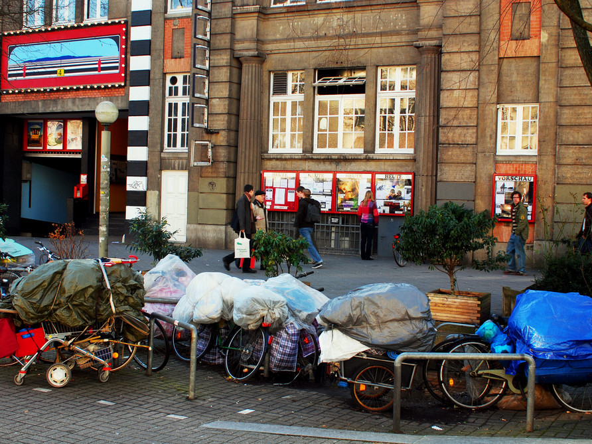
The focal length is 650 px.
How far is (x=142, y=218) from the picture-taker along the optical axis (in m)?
11.6

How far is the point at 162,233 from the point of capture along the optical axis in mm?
10967

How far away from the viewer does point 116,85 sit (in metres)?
21.2

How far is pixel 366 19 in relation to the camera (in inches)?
700

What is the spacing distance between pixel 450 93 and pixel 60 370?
12.5m

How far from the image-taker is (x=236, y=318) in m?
7.30

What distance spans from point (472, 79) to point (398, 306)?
11131 mm

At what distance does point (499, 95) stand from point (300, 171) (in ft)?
19.2

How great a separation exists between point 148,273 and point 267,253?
1719mm

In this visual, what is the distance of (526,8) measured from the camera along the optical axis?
52.1ft

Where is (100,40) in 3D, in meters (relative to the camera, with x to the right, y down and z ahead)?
(-6.46, -5.99, 21.37)

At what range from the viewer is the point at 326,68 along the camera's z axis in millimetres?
18557

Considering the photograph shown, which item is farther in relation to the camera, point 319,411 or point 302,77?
point 302,77

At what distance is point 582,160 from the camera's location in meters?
15.2

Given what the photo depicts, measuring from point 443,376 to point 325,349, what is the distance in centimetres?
120

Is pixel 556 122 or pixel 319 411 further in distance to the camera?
pixel 556 122

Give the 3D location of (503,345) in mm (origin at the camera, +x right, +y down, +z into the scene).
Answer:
(2070, 1232, 6429)

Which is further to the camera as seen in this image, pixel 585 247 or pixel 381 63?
pixel 381 63

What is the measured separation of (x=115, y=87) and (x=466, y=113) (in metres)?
11.5

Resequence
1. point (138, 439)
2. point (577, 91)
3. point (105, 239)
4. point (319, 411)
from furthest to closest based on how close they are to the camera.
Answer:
point (577, 91) → point (105, 239) → point (319, 411) → point (138, 439)

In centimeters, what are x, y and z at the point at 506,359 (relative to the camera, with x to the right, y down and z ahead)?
(181, 118, 552)

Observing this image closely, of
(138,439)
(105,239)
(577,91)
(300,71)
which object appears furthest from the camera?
(300,71)

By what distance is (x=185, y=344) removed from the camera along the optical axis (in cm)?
827
